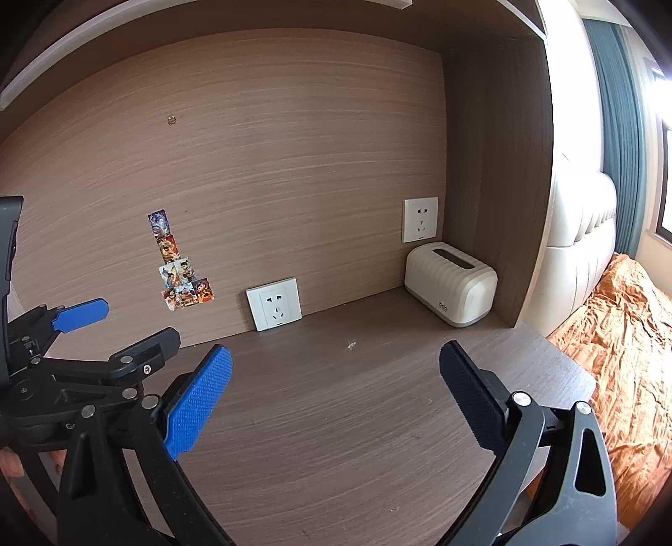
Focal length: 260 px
> Range to the desk at x=336, y=419?
About 28.2cm.
> Range to the spot at x=480, y=215?
About 41.0cm.
> Range to the spot at x=259, y=106?
About 29.0cm.
> Range to the spot at x=369, y=240?
About 45.4cm.
> Range to the spot at x=303, y=407?
About 30.1cm.
> Range to the spot at x=517, y=296?
About 36.5cm.
> Next, the distance between the spot at x=480, y=215 and the spot at x=220, y=242.
About 44.4cm.
